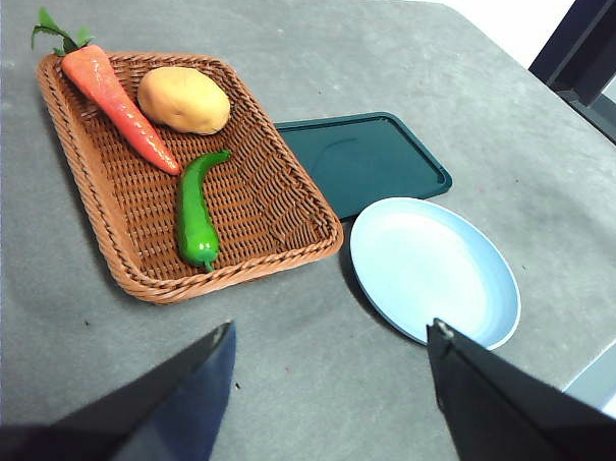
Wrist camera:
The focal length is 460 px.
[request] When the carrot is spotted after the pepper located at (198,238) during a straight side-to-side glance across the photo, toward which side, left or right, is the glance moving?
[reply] Left.
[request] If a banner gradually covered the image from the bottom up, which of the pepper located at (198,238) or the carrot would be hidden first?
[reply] The pepper.
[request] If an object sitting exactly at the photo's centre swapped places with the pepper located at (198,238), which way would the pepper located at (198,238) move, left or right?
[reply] Right.
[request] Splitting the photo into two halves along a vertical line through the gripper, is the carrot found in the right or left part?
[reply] Left.
